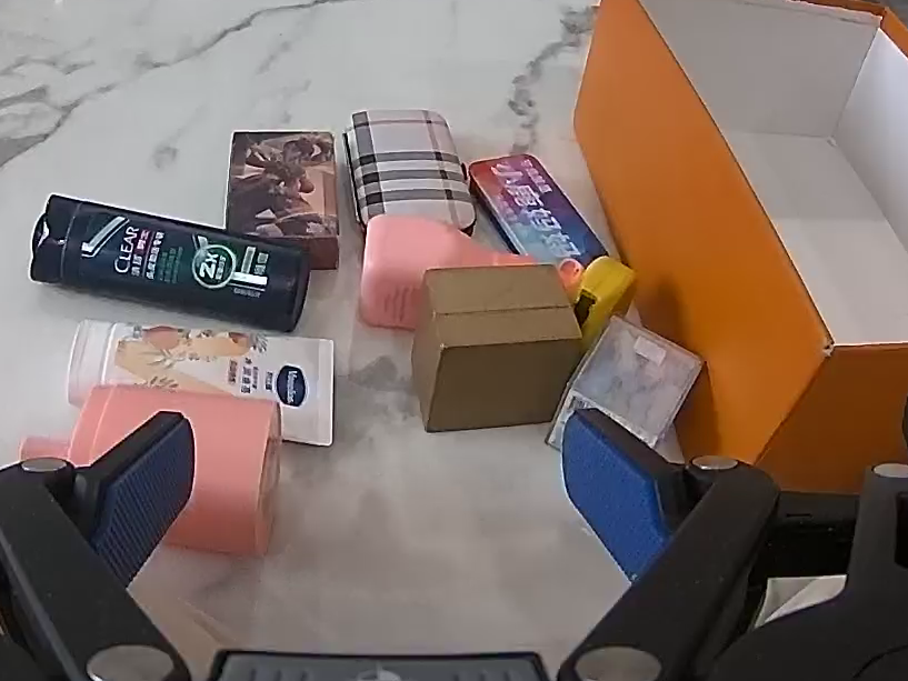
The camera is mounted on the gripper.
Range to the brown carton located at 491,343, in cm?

30.9 cm

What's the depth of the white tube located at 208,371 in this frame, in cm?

33.5 cm

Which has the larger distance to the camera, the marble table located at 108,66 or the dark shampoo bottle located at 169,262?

The marble table

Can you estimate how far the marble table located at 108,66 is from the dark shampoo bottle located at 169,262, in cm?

22.7 cm

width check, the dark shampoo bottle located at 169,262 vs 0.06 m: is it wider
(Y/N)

N

